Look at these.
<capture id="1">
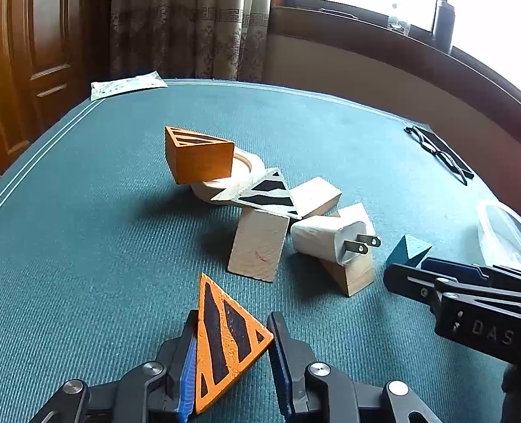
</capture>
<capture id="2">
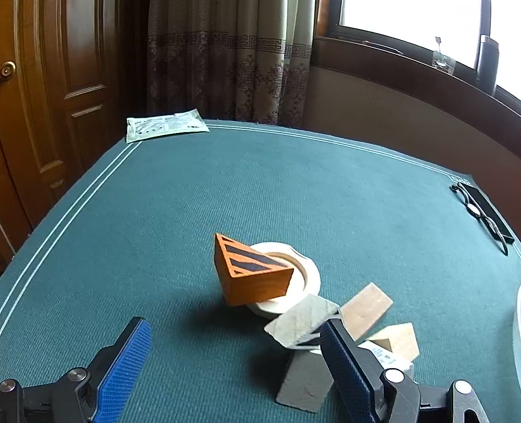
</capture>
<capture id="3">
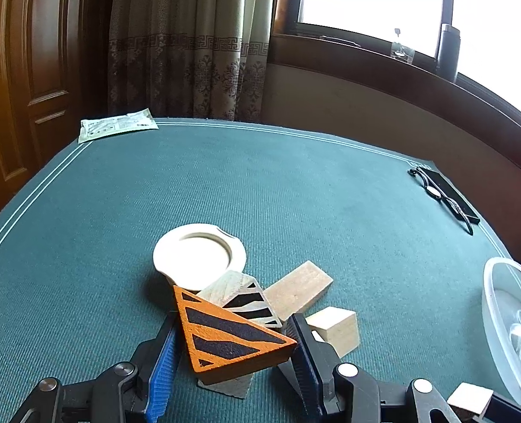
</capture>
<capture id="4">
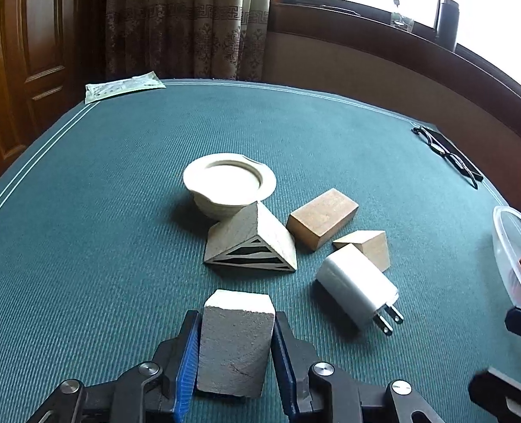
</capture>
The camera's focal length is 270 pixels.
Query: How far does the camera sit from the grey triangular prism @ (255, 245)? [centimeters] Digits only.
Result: 14.3
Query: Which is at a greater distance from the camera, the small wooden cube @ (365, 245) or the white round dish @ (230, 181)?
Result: white round dish
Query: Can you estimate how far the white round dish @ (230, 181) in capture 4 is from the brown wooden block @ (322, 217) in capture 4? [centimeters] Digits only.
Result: 7.0
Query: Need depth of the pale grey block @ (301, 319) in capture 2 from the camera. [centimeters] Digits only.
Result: 14.7
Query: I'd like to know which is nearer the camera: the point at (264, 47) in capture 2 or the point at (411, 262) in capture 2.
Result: point at (411, 262) in capture 2
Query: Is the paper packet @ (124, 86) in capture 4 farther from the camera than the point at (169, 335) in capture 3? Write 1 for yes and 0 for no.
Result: 1
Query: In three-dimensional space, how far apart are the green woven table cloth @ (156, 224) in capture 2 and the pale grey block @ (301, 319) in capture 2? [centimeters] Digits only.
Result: 17.2
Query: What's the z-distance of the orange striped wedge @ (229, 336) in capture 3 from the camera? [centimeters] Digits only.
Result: 9.0
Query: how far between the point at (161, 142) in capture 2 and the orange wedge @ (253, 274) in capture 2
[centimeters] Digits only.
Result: 33.2
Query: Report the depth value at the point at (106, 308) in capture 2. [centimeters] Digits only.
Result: 16.7
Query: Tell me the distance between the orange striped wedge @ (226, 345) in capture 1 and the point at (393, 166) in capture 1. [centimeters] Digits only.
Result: 32.6
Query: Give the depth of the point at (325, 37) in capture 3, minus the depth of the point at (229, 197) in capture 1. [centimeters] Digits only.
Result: 55.2
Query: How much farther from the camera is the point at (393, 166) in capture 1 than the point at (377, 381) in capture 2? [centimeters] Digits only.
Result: 26.2
